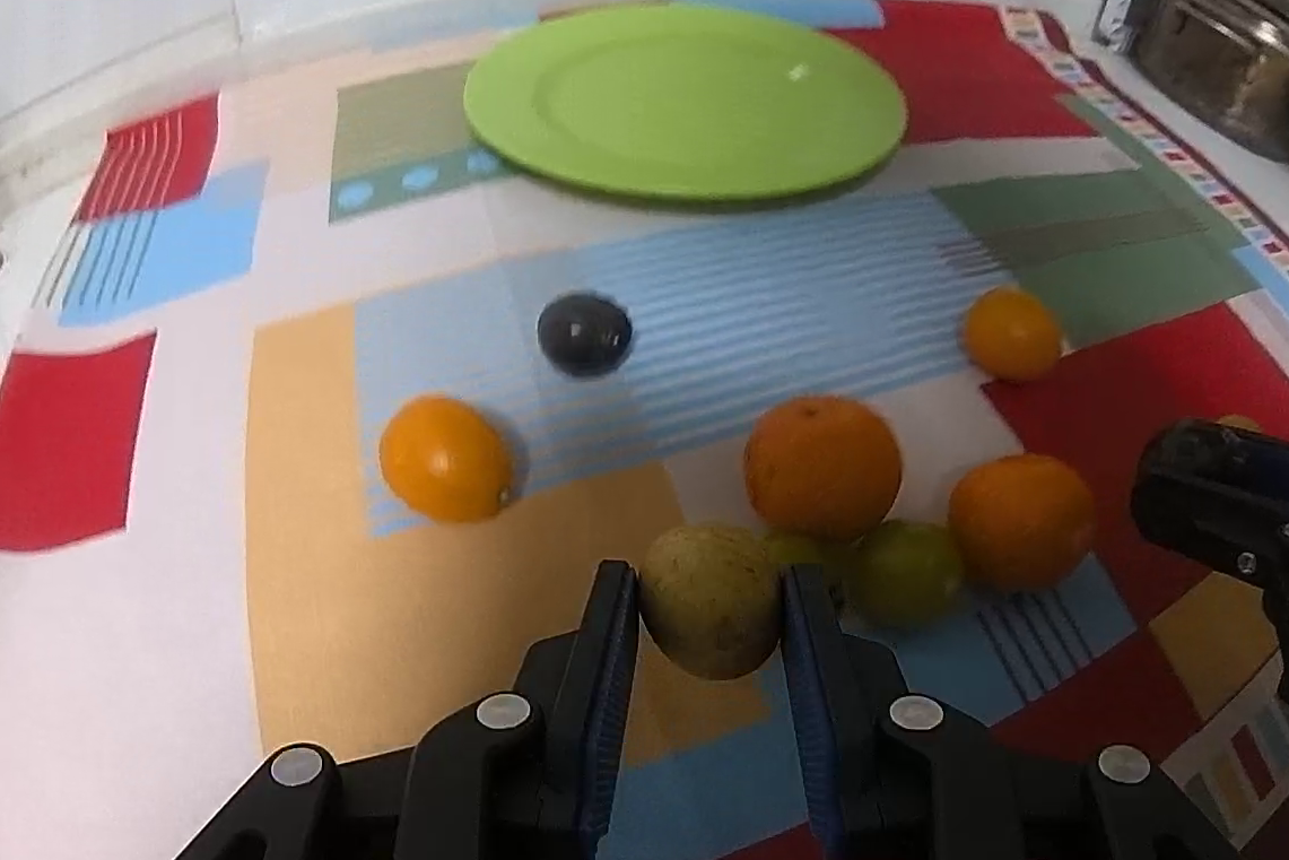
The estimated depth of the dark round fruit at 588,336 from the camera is 0.201 metres.
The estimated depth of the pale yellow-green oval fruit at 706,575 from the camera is 0.107 metres.
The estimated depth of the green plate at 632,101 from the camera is 0.325 metres.
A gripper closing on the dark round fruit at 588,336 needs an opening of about 0.028 metres.
